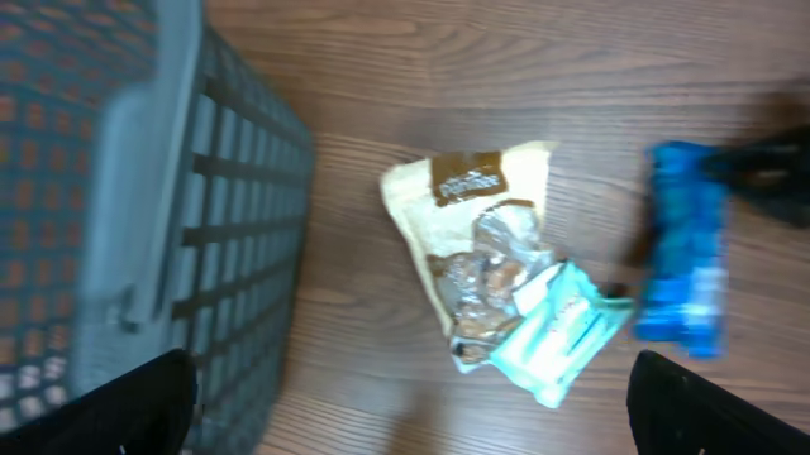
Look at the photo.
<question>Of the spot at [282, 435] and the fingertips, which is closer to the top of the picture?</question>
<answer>the fingertips</answer>
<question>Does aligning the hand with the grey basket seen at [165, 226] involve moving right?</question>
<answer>no</answer>
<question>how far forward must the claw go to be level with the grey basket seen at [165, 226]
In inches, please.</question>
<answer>2.5 inches</answer>
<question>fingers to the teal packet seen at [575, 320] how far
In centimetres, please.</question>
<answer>31.8 centimetres</answer>
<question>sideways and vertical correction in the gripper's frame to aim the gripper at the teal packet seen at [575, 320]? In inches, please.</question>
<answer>6.0 inches right and 6.5 inches down</answer>
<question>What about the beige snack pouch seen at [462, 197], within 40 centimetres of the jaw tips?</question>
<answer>yes</answer>
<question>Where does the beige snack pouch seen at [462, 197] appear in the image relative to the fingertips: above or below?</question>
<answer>above</answer>
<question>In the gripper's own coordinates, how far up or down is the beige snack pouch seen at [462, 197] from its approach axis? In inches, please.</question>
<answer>2.6 inches down</answer>
